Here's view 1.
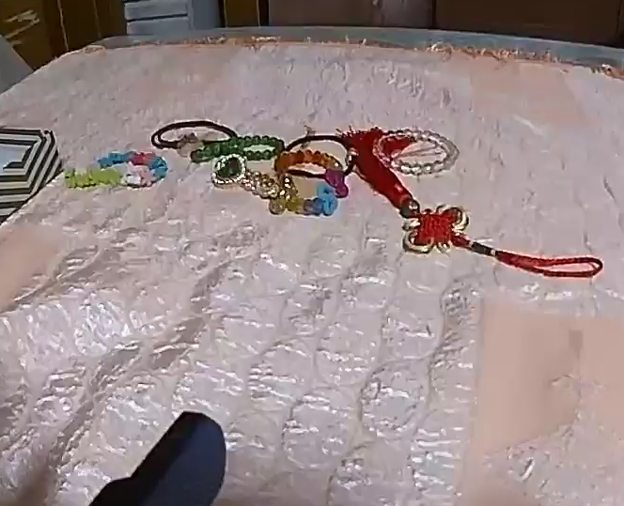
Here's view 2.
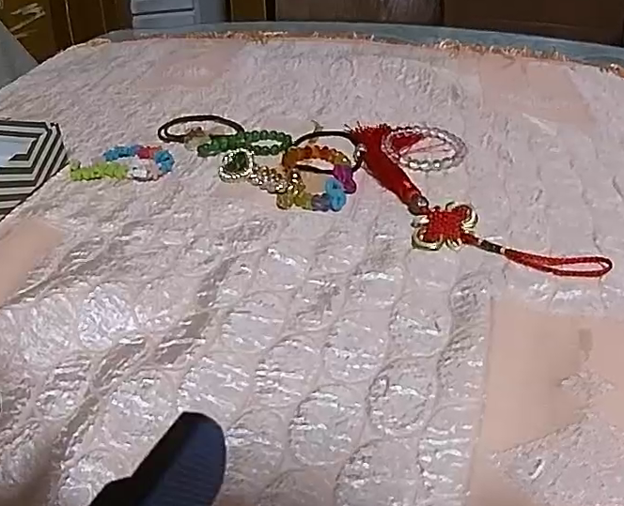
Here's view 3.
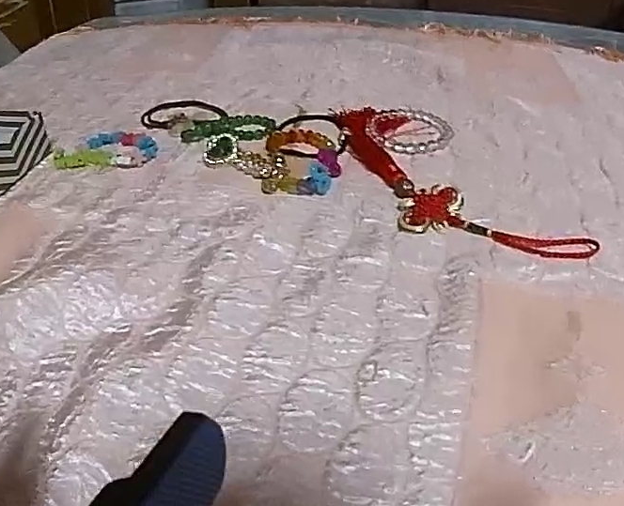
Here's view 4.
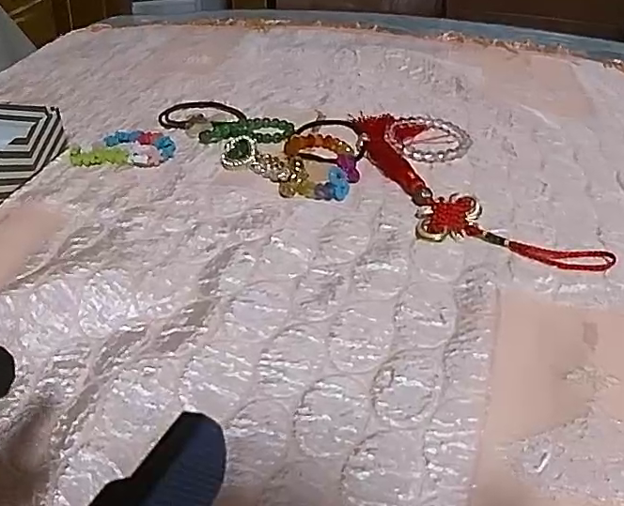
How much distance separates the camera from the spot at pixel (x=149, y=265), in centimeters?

Around 32.5 centimetres.

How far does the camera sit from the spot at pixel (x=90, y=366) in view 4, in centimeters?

26.7 centimetres, roughly.

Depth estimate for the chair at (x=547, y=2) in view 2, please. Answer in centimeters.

88.3 centimetres or so.

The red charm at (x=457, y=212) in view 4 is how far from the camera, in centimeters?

34.1 centimetres.

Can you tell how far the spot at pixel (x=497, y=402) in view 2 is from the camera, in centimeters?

About 23.4 centimetres from the camera.

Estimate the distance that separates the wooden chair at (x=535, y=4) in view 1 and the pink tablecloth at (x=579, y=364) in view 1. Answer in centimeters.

Straight line: 85.6 centimetres.

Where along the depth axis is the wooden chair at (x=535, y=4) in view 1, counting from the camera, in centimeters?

89.4 centimetres, roughly.

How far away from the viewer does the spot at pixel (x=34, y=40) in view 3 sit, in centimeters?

The spot at pixel (x=34, y=40) in view 3 sits about 121.5 centimetres away.

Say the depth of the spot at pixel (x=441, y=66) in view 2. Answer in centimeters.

Looks like 55.4 centimetres.

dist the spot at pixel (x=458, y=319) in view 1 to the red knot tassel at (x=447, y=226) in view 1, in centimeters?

~8.2 centimetres

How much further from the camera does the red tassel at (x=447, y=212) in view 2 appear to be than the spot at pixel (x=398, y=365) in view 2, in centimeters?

The gap is 9.3 centimetres.

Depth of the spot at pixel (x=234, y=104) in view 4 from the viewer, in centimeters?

Close to 49.3 centimetres.

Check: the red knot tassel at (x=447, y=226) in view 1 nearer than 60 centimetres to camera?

Yes

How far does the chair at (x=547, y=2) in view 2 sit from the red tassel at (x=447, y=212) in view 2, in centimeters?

Just about 74.6 centimetres.

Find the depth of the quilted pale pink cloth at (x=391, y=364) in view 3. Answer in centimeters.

25.1 centimetres, roughly.

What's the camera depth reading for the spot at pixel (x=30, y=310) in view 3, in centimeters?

Its depth is about 30.0 centimetres.

